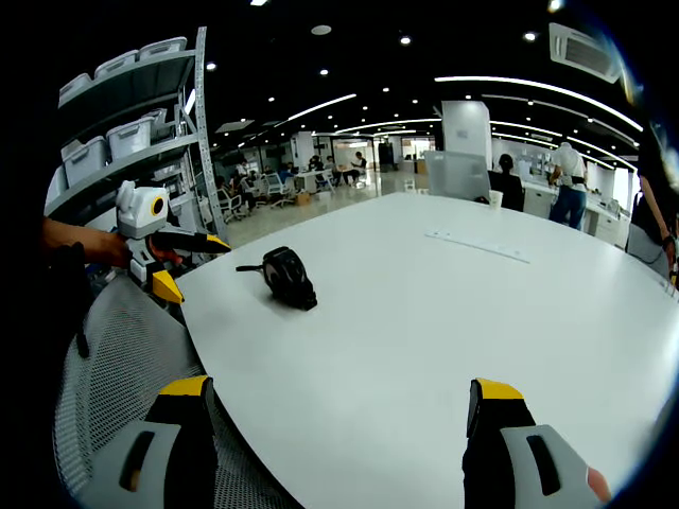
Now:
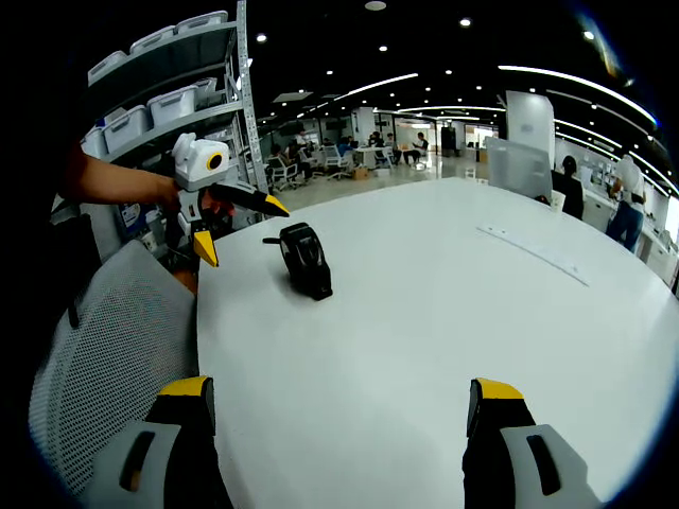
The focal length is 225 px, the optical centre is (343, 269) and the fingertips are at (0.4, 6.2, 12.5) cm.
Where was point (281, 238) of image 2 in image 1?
[266, 261]
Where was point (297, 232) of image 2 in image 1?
[281, 255]
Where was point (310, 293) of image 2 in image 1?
[298, 305]
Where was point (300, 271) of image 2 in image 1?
[288, 288]
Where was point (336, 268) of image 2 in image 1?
[316, 283]
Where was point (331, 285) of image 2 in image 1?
[315, 297]
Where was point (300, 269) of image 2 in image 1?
[288, 286]
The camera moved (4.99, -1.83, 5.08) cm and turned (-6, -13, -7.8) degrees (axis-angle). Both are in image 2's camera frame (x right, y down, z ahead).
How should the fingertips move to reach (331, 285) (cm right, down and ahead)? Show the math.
Match in image 1: (315, 297)
Lens distortion: small
Without the rotation = (315, 297) rotated by (6, 13, 7.8) degrees = (364, 273)
Shift in x = 364 - 331 = 33 px
Pixels from centre = 364 - 343 = 21 px
Depth = (focal length * move right - pixels from centre * move ahead) / shift = (225 * 4.99 - 21 * 5.08) / 33 = (1122.75 - 106.68) / 33 = 1016.07 / 33 = 30.8 cm
Right of the camera = (x - centre x) * depth / focal length = (331 - 343) * 30.8 / 225 = -1.6 cm
Down from the camera = (y - centre y) * depth / focal length = (285 - 269) * 30.8 / 225 = 2.2 cm
Offset = (right, down, depth) - fingertips = (-1.6, 2.2, 30.8) - (0.4, 6.2, 12.5) = (-2.0, -4.0, 18.3) cm
Would the fingertips close on that exact spot? no
